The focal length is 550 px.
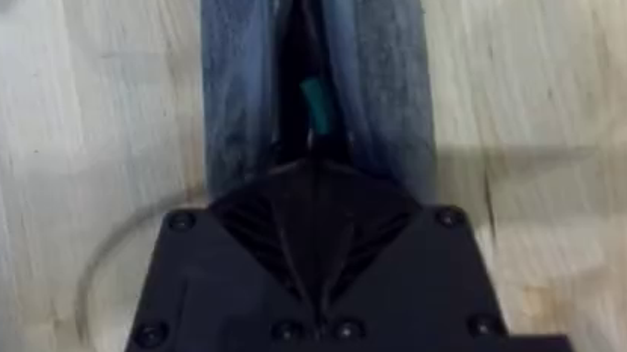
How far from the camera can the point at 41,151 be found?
0.264m

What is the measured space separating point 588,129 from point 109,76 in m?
0.220

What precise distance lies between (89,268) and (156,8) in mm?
127

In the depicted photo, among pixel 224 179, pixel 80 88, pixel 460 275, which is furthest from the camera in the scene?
pixel 80 88

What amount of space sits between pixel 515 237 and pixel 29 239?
22.7 cm

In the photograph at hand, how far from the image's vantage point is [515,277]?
0.821 ft

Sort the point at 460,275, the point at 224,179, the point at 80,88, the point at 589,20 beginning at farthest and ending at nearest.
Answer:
the point at 80,88, the point at 589,20, the point at 224,179, the point at 460,275

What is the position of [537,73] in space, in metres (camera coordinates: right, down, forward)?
(0.099, -0.046, 0.243)

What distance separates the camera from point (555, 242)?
0.248 meters

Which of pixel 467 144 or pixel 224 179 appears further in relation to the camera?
pixel 467 144

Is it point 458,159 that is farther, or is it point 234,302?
point 458,159

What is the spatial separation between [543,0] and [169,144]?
18.1cm

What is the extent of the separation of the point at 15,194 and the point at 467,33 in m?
0.225

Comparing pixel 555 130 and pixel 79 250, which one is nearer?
pixel 555 130

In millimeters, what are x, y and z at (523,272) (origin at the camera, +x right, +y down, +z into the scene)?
(93, 43, 250)

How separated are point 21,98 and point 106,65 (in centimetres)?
4.5

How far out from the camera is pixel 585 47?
0.241 metres

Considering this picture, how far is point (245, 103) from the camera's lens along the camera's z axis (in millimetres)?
200

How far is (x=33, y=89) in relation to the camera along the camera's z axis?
0.262 m

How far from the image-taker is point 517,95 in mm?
245

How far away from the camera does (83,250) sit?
26.6 cm

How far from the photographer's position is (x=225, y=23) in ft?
0.645

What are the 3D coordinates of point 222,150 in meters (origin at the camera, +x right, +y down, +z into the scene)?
(-0.034, -0.010, 0.206)
